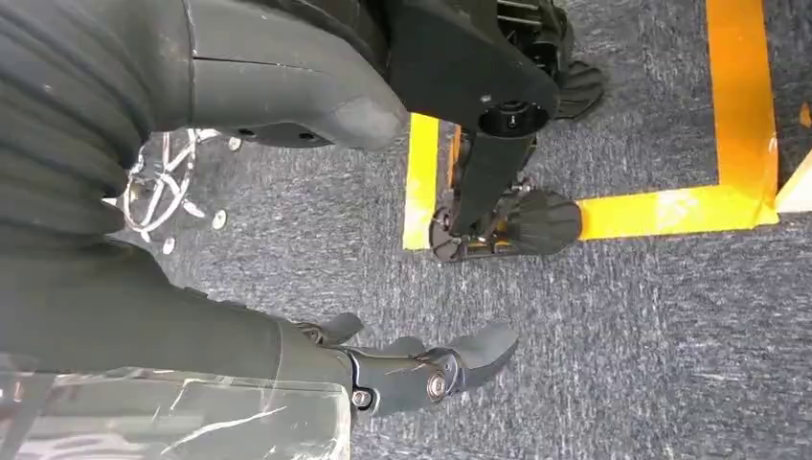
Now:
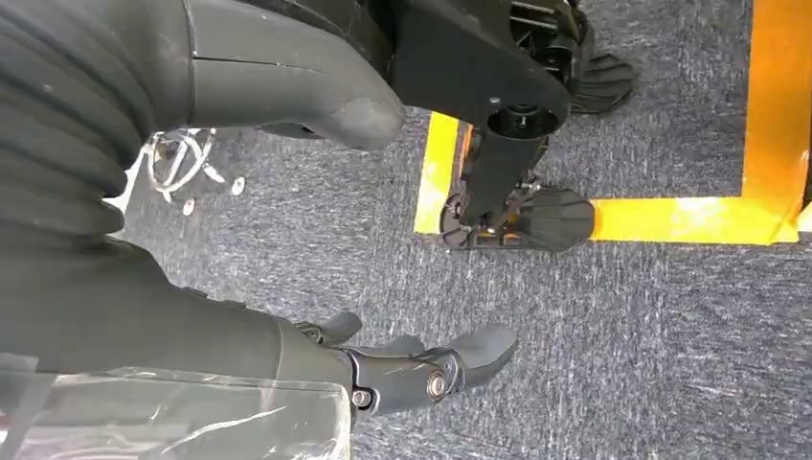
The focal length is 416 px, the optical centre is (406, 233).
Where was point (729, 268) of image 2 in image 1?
[716, 255]
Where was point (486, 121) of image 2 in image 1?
[477, 122]
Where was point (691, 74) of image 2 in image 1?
[657, 73]
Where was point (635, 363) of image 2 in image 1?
[638, 358]
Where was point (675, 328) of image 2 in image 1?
[673, 318]
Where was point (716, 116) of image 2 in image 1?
[686, 111]
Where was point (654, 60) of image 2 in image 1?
[621, 64]
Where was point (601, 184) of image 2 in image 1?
[584, 185]
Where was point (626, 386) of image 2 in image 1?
[632, 382]
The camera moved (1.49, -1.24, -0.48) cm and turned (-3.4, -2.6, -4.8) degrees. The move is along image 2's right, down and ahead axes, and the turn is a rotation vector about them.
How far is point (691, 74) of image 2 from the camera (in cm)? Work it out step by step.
In image 1: (657, 73)
Lens distortion: small
With the camera's turn undone = (657, 73) rotated by (3.4, 2.6, 4.8) degrees = (704, 62)
Shift in x = 704 - 691 = 13 px
Pixels from centre = 704 - 406 = 298 px
Depth = (focal length · move right - pixels from centre · move ahead) / shift = (416 · 1.49 - 298 · (-0.48)) / 13 = (619.84 - (-143.04)) / 13 = 762.88 / 13 = 58.7 cm
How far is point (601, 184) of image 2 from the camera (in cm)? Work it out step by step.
In image 1: (584, 185)
Lens distortion: small
With the camera's turn undone = (584, 185) rotated by (3.4, 2.6, 4.8) degrees = (613, 175)
Shift in x = 613 - 601 = 12 px
Pixels from centre = 613 - 406 = 207 px
Depth = (focal length · move right - pixels from centre · move ahead) / shift = (416 · 1.49 - 207 · (-0.48)) / 12 = (619.84 - (-99.36)) / 12 = 719.2 / 12 = 59.9 cm
